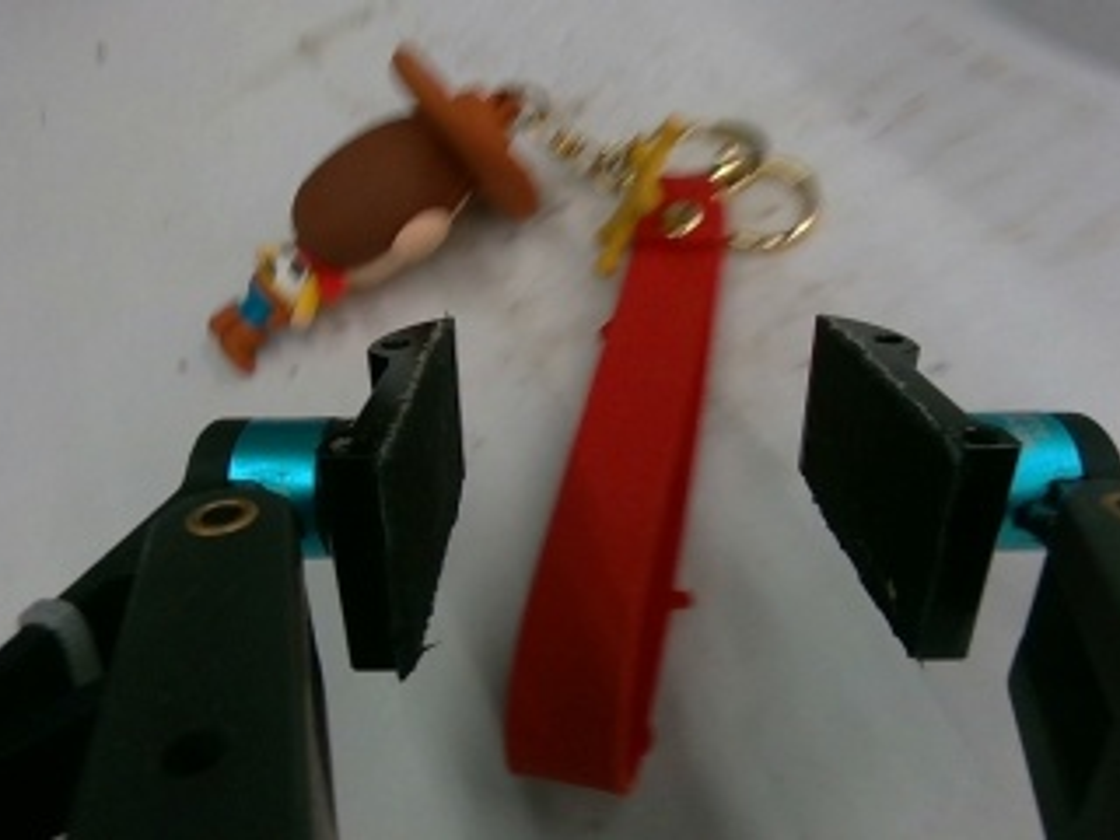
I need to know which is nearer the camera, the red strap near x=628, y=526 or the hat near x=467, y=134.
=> The red strap
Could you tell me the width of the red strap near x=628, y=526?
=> Around 1.9 cm
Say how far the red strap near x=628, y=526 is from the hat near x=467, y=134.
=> Around 7.7 cm
